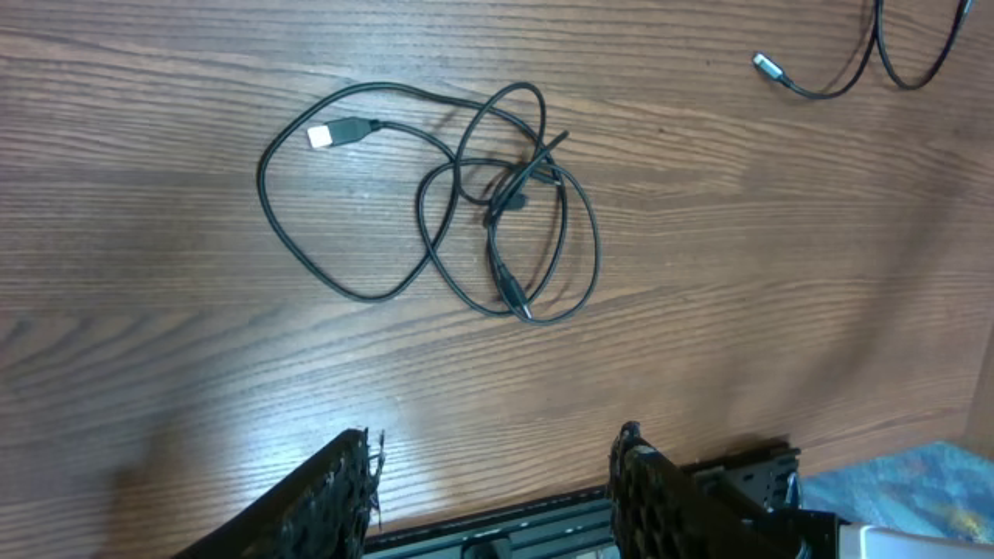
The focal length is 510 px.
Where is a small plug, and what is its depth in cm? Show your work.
Pixel: (344, 131)
Endpoints: (309, 140), (378, 122)
Apparent size = sqrt((378 - 309)^2 + (140 - 122)^2) = 71 px
Physical size: about 4.8 cm
Distance from the camera = focal length * physical size / apparent size = 510 * 4.8 / 71 = 34.5 cm
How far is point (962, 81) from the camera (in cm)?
58.8
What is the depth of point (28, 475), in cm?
31.9
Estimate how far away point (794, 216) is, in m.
0.532
